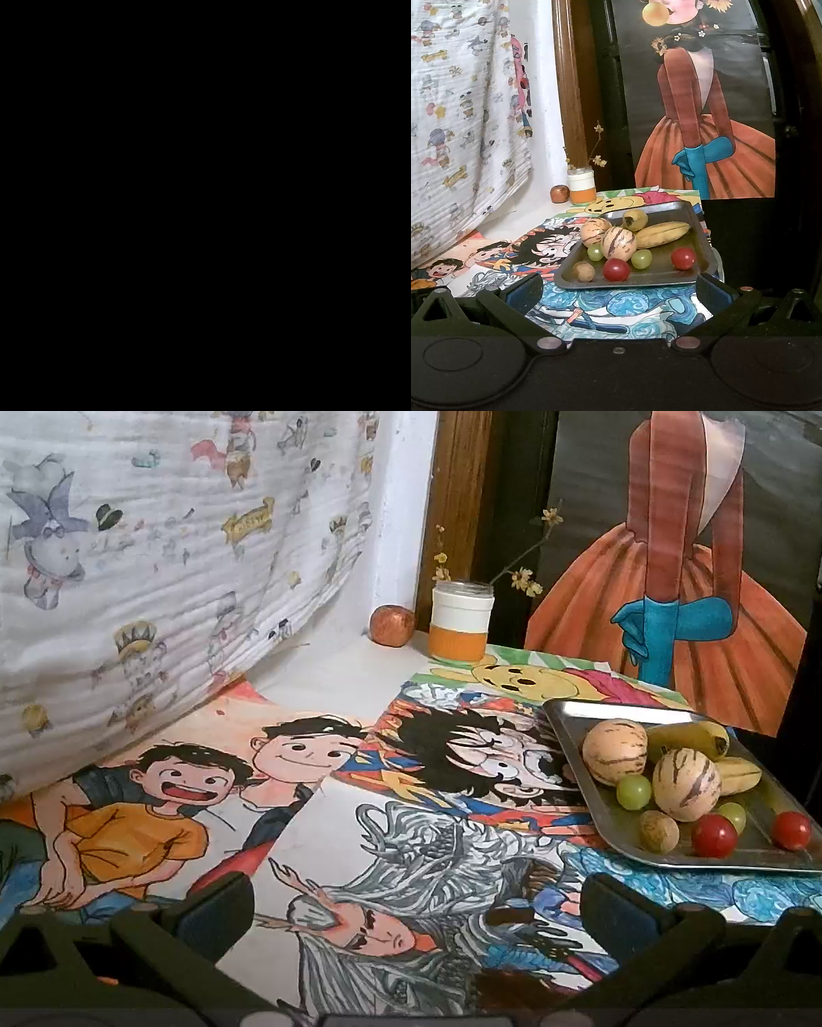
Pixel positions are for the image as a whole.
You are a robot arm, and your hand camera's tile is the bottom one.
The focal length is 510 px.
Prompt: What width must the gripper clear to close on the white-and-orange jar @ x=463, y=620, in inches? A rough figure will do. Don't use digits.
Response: Three inches

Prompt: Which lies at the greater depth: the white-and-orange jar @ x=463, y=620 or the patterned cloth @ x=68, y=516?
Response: The white-and-orange jar

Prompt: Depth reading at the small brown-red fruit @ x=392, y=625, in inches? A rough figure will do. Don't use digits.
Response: Twenty-eight inches

